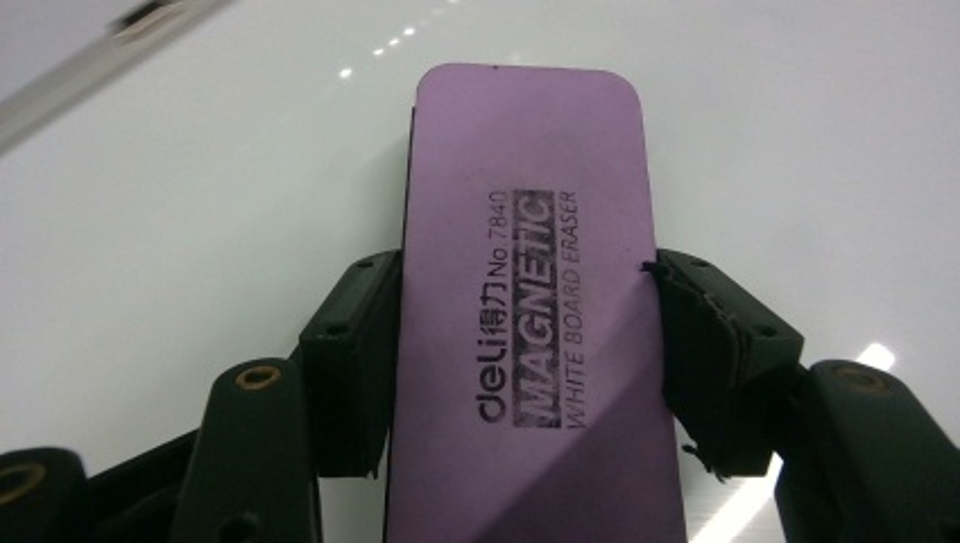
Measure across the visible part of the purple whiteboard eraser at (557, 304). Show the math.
True size ≈ 4.4 cm
Endpoints: (404, 304), (655, 304)
Apparent size = 655 − 404 = 251 px
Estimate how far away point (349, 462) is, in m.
0.072
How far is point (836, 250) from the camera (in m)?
0.127
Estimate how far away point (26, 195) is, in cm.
14.3
